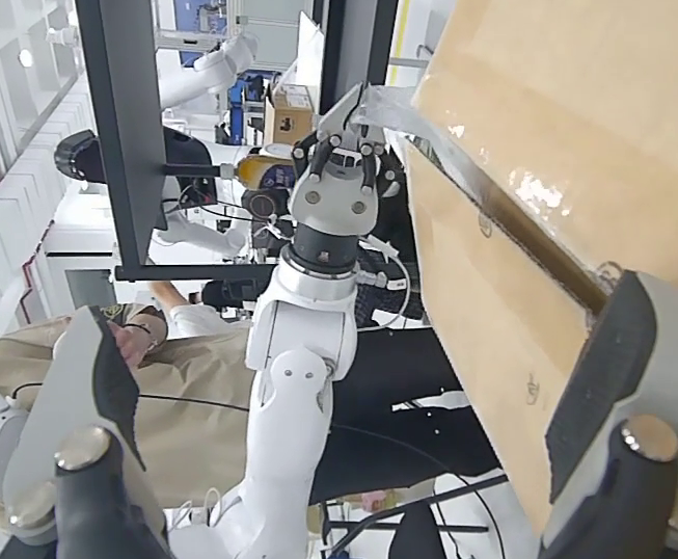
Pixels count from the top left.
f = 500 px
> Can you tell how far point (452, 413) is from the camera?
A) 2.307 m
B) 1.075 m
B
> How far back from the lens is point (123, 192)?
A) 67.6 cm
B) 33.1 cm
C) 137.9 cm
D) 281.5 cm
A
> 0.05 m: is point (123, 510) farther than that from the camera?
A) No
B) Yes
B
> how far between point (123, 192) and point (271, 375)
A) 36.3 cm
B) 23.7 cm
A
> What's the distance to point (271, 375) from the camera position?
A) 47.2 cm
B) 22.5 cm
A
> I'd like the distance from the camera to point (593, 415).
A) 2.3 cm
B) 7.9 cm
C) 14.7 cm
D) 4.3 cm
B
